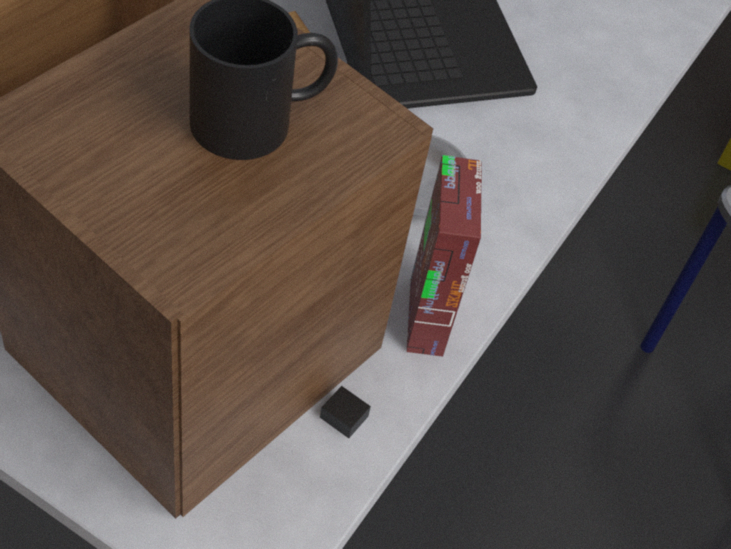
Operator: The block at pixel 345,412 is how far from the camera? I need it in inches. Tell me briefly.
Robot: 44.1 in.
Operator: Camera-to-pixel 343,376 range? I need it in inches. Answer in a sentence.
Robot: I'd say 45.6 in.
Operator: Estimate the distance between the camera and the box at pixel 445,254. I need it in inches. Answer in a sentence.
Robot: I'd say 41.8 in.
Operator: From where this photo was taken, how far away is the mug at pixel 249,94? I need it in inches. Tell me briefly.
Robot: Roughly 33.3 in from the viewpoint.
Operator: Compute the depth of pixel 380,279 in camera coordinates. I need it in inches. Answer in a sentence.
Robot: I'd say 41.9 in.
